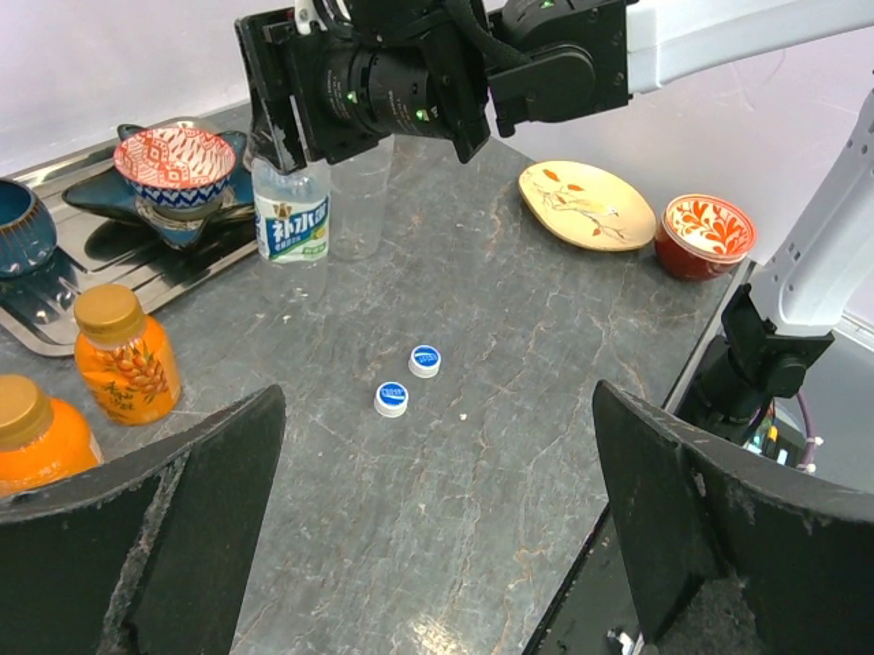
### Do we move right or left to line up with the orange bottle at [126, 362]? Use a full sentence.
Relative to my fingers, the orange bottle at [126, 362] is on my left.

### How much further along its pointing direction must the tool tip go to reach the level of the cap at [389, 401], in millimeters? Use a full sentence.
For the fingertips to be even with the cap at [389, 401], the arm must advance 178 millimeters.

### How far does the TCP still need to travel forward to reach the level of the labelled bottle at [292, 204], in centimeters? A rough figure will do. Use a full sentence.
Moving straight along its axis, the tool tip reaches the level of the labelled bottle at [292, 204] after 29 centimeters.

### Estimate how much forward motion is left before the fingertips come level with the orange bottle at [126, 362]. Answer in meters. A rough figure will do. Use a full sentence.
Projected onto the approach axis, the distance from the fingertips to the orange bottle at [126, 362] comes to 0.15 meters.

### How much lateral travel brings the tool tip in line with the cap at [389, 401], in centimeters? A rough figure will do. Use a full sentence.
The off-center distance of the cap at [389, 401] from the gripper centerline is 5 centimeters left.

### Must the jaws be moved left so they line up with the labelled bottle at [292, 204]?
Yes.

